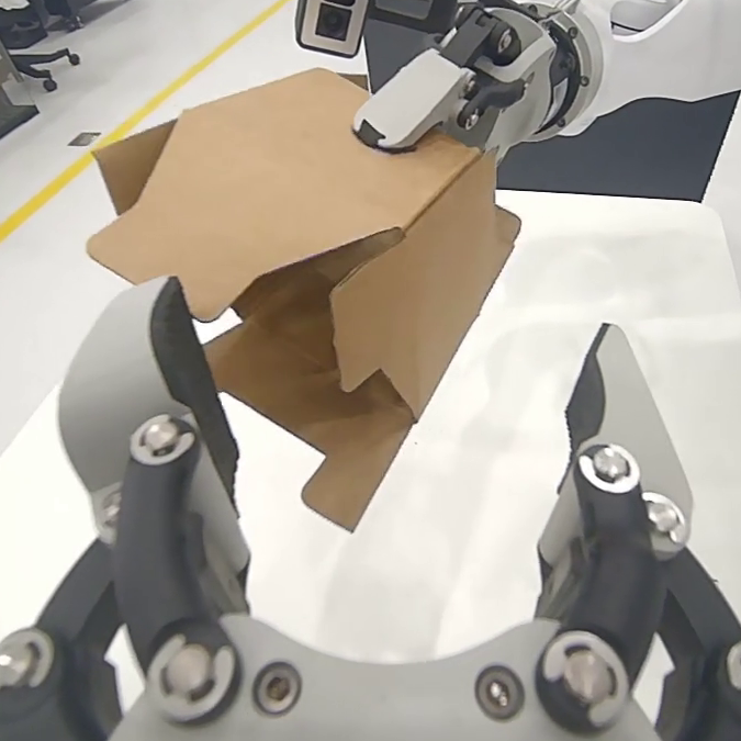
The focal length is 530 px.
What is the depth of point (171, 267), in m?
0.14
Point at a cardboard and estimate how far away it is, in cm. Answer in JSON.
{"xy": [311, 198], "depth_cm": 16.2}
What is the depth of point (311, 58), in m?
2.71
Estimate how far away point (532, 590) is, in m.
0.32
